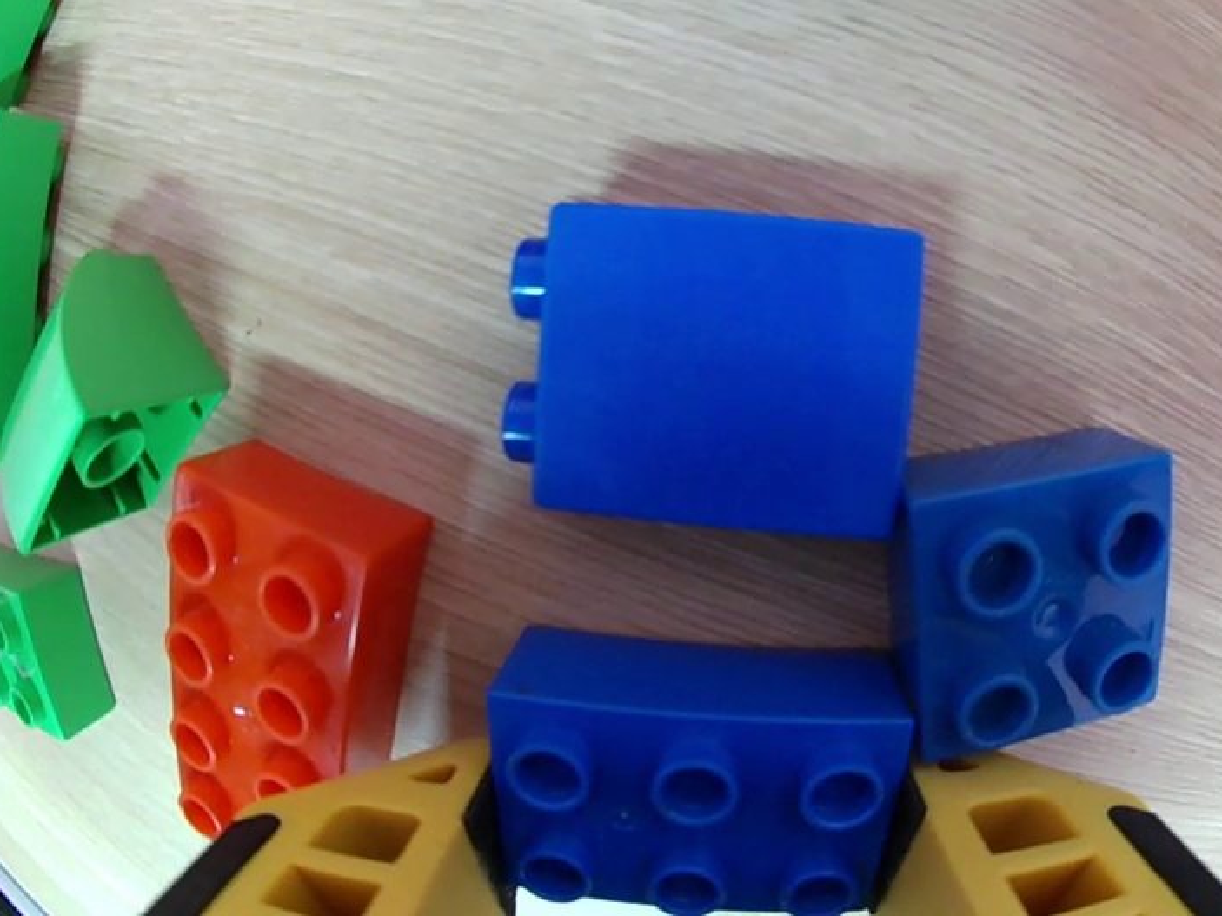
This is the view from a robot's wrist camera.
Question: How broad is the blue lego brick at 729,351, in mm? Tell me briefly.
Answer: Maybe 37 mm.

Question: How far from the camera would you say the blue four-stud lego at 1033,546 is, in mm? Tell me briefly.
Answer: Approximately 65 mm.

